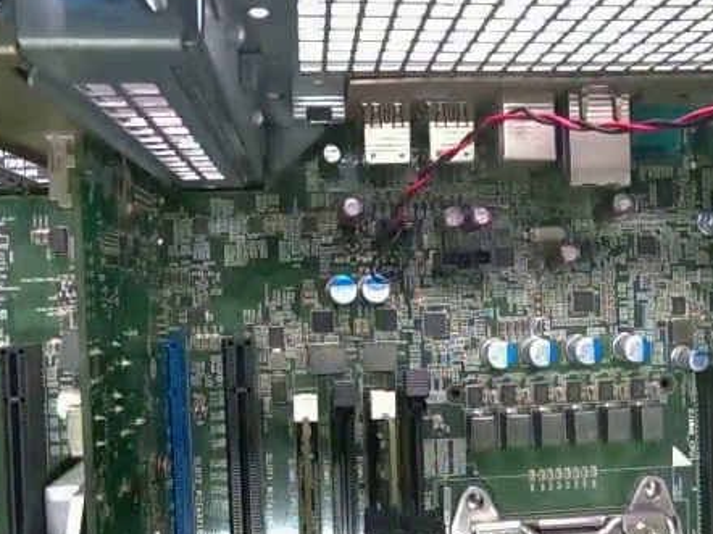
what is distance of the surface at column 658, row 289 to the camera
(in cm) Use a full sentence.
The surface at column 658, row 289 has a depth from the camera of 19.5 cm.

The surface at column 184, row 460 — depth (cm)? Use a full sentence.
The surface at column 184, row 460 appears at a camera distance of 18.2 cm.

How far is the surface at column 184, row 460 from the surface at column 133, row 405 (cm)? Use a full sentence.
A straight line from the surface at column 184, row 460 to the surface at column 133, row 405 would be 5.0 cm long.

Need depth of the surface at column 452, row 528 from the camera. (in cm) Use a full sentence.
In this image, the depth of the surface at column 452, row 528 is roughly 18.7 cm.

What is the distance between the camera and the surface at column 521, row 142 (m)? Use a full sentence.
Along the camera's viewing axis, the surface at column 521, row 142 is 0.165 m out.

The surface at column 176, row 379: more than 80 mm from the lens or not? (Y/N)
Y

